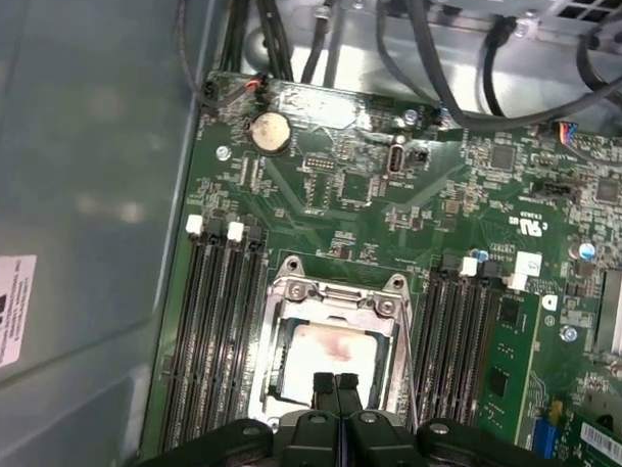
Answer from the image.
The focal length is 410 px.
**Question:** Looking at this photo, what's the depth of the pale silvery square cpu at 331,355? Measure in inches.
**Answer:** 8.0 inches.

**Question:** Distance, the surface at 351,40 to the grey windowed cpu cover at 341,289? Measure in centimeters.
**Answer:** 14.1 centimeters.

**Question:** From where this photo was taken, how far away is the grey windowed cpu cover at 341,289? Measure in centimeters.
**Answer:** 20.7 centimeters.

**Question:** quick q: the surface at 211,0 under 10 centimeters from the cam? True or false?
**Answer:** False.

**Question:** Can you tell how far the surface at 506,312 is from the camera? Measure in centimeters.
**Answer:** 19.4 centimeters.

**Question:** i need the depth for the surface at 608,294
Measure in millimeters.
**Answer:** 205 millimeters.

